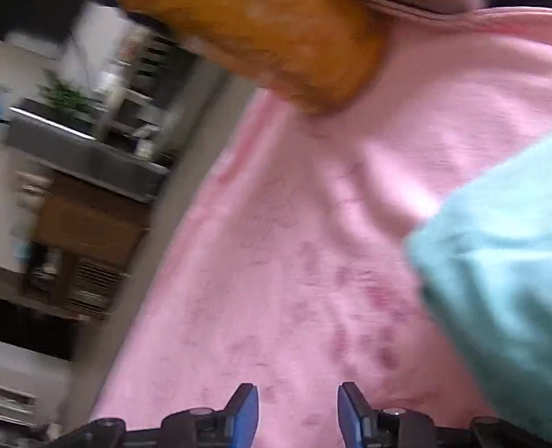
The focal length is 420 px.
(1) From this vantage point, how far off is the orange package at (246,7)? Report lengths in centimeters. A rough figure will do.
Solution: Depth: 21 cm.
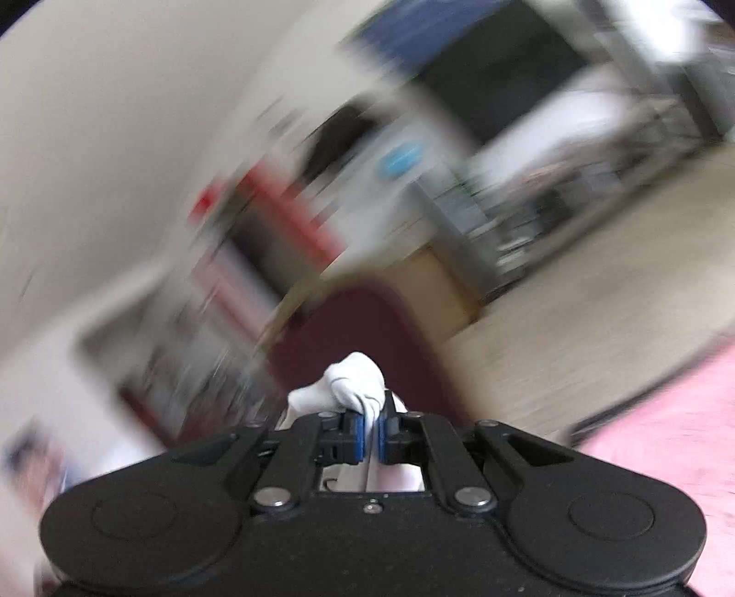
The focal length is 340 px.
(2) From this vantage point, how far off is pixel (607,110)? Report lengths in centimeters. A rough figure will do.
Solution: Depth: 145 cm.
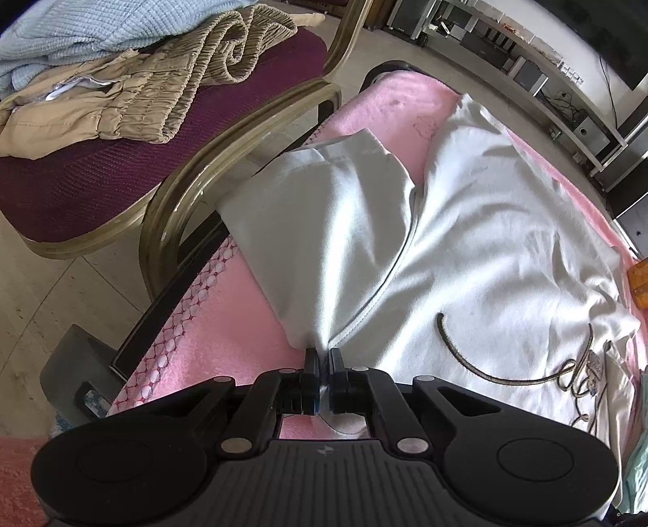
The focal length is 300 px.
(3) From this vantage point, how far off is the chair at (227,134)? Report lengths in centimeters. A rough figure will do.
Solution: Depth: 18 cm.
